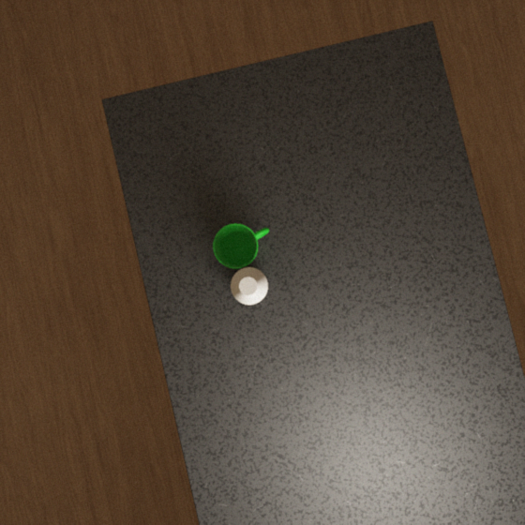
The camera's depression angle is 88°.
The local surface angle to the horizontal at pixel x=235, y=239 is 0°.
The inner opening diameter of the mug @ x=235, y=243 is 8.0 cm.
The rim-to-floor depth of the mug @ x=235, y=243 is 6.9 cm.
